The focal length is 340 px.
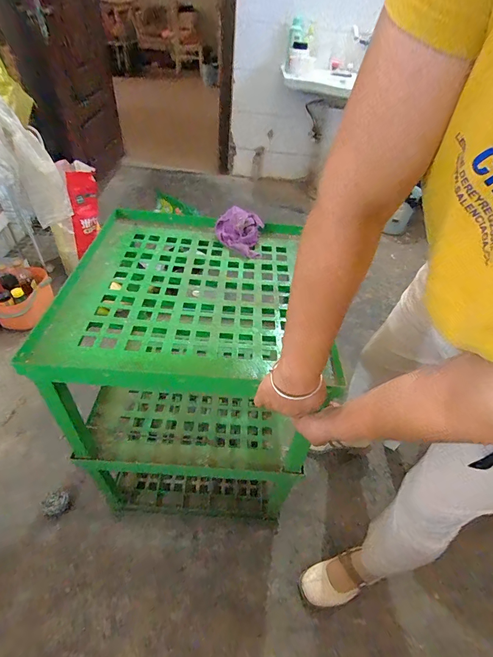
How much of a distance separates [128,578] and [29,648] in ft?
0.788

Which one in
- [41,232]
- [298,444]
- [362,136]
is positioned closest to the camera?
[362,136]

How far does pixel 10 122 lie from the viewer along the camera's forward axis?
49.98 inches

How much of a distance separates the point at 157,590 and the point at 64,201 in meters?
1.440

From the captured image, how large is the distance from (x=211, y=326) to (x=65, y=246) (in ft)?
4.354

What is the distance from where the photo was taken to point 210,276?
71.5 cm

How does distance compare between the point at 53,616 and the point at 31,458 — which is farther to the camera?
the point at 31,458

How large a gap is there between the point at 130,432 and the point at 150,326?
1.054 feet

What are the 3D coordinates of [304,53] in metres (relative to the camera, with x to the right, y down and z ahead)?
(0.332, -1.570, 1.913)

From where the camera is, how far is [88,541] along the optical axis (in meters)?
0.945

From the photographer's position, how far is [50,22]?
4.423 feet

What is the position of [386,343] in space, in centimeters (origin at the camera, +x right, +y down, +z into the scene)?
(30.2, 3.3, 72.4)

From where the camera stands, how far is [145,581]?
88.0cm

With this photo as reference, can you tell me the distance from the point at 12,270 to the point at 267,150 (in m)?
1.811

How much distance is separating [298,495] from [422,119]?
104.2 centimetres

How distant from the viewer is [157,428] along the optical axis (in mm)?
784

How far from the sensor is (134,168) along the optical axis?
254.2 centimetres

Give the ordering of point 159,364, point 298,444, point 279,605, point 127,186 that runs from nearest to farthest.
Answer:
point 159,364 < point 298,444 < point 279,605 < point 127,186

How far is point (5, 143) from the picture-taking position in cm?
126.8

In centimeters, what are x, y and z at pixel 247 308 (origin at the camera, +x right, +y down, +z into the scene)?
(0.2, -3.9, 65.6)

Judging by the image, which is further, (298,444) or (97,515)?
(97,515)

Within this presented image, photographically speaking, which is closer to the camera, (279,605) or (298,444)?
(298,444)

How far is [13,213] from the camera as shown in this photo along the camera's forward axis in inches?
63.28
